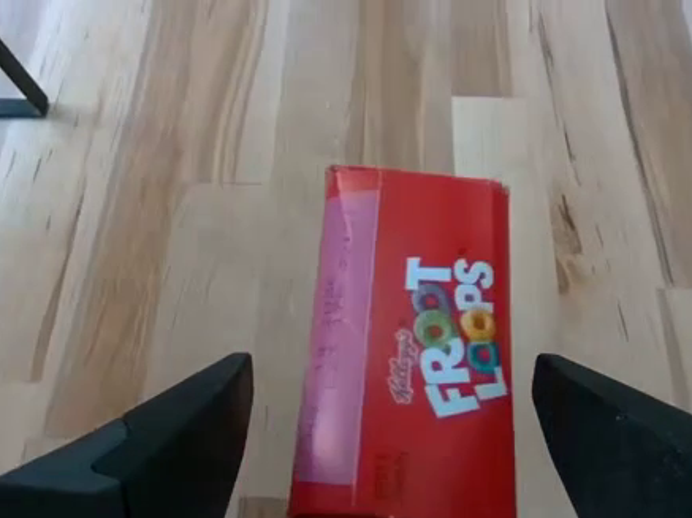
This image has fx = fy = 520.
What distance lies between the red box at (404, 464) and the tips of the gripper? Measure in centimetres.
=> The fingertips are 2.7cm from the red box.
